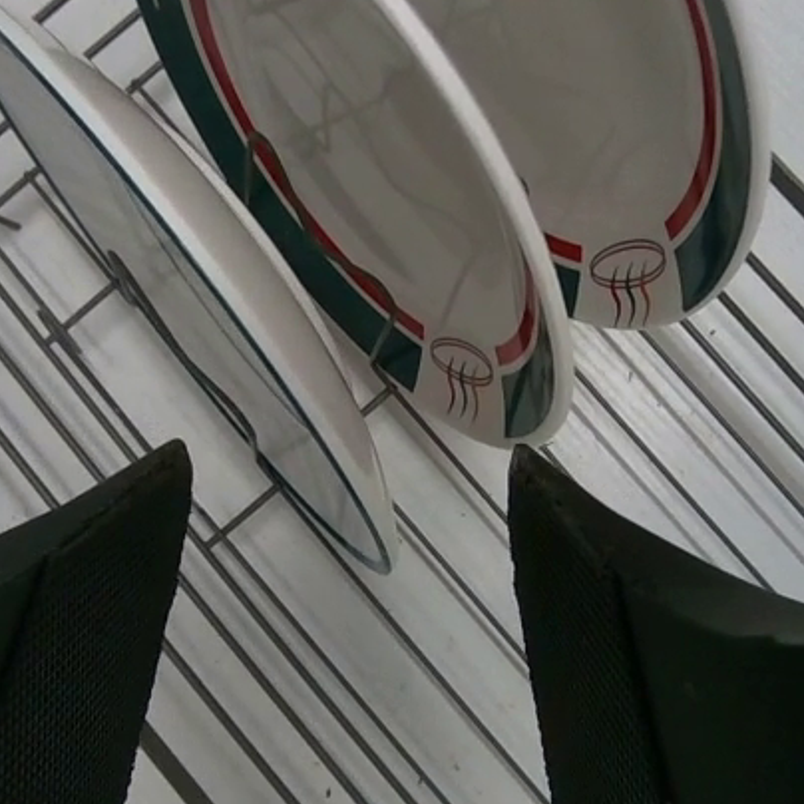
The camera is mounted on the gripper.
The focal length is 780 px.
[request] Relative to the gripper, is the glossy round teal-and-red-rimmed white plate at (x=164, y=223) on the right or the left in this photo?
[reply] left
[request] The rack at (x=711, y=424) is fixed. To meet it, should the glossy round teal-and-red-rimmed white plate at (x=164, y=223) go farther from the camera or closer to the camera? Reply with one of those two words.
[reply] farther
[request] To narrow the gripper's gap from the rack at (x=711, y=424), is a move to the left or to the right needed?
[reply] right
[request] From what you can see on screen, is the rack at (x=711, y=424) up or down from the glossy round teal-and-red-rimmed white plate at (x=164, y=223)?
[reply] down
